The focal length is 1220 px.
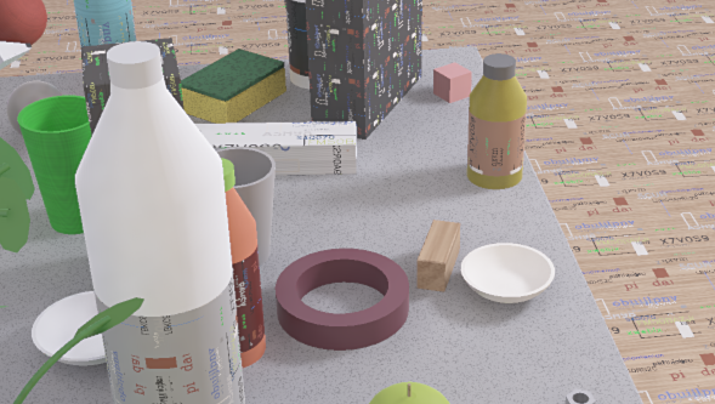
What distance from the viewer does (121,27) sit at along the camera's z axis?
4.346 feet

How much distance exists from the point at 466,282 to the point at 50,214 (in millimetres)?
385

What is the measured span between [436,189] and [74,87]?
1.484 ft

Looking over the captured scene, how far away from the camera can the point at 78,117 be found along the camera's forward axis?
1.115 m

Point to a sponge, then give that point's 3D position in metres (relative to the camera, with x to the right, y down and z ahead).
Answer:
(233, 86), at (-0.129, -0.120, 1.283)

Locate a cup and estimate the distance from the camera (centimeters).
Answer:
[57, 154], 106.4 centimeters

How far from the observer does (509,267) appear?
1.048 metres

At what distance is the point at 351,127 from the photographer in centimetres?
120.7

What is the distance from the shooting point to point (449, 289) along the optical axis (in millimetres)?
1031

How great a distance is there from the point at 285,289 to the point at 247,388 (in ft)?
0.331

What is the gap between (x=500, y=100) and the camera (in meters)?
1.122

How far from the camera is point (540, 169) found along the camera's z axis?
2.557 m

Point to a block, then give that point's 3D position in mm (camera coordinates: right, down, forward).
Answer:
(438, 256), at (68, 46, 1019)

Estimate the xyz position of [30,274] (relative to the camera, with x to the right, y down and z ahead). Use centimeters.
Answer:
(-28.1, 6.3, 106.5)

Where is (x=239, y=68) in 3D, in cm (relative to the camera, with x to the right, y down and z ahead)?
(-12.6, -14.3, 132.0)

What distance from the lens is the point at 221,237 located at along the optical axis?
75.7 cm
